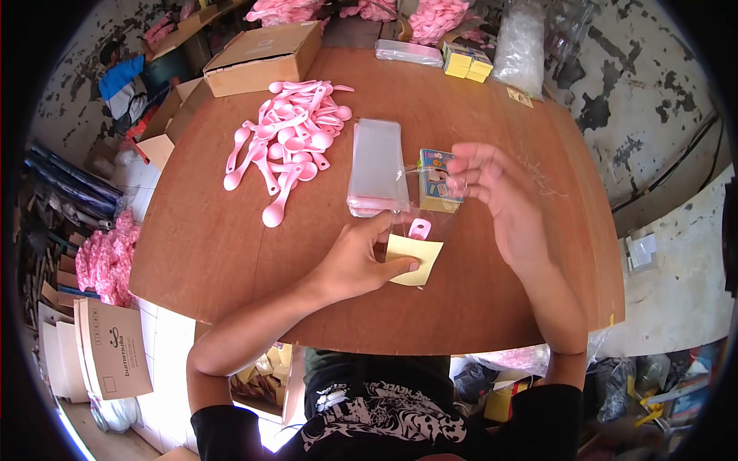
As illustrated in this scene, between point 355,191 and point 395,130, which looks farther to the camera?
point 395,130

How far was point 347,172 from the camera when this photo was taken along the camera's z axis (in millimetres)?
389

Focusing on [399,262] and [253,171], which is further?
[253,171]

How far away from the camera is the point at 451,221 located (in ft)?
1.240

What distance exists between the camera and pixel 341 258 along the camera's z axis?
0.818 ft

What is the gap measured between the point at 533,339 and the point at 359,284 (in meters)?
0.322

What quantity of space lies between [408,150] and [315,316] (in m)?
0.321

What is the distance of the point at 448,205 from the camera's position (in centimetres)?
37.4

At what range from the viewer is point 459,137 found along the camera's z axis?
44.9 centimetres

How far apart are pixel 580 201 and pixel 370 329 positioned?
0.594 m

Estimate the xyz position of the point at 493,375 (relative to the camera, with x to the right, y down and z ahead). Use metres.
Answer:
(0.607, 0.738, 1.010)

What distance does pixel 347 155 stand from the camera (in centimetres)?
40.4

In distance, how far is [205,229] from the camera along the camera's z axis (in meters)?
0.332

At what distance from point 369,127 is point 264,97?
0.943ft

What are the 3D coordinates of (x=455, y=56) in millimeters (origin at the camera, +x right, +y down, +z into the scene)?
(207, -491, 483)

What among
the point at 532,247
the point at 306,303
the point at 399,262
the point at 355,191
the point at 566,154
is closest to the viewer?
the point at 532,247

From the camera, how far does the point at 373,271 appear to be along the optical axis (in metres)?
0.254

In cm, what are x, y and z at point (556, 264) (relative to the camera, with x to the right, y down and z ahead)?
(35.2, 5.5, 37.7)

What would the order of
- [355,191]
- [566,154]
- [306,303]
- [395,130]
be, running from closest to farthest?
[306,303], [355,191], [395,130], [566,154]

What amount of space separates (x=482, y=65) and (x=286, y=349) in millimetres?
1178

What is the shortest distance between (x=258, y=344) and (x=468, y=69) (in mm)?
785

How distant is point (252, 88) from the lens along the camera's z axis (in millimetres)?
445

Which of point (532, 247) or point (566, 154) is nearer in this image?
point (532, 247)
